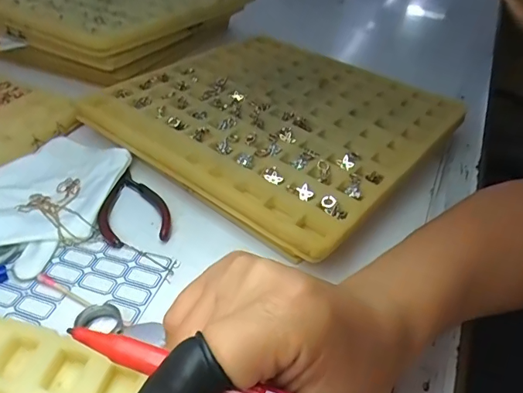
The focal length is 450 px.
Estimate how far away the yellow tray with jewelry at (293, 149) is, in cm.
40.8
